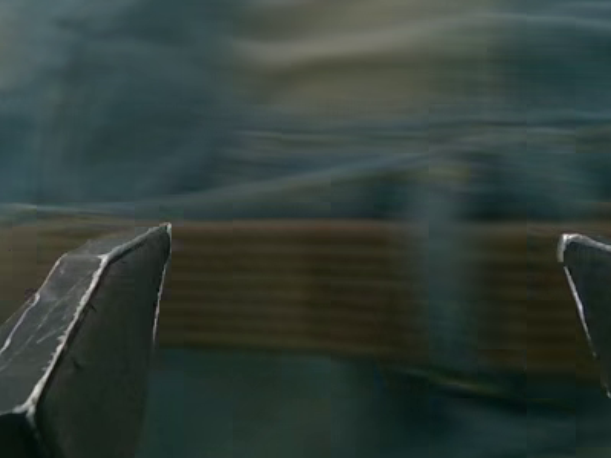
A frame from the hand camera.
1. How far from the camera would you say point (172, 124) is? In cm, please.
24.3
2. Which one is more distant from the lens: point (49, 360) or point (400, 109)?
point (400, 109)
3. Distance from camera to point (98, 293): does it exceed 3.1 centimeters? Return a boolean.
True
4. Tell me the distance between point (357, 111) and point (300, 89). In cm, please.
3.0
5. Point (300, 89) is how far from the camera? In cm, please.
23.0
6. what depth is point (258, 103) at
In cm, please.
23.4
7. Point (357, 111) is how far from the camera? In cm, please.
21.2
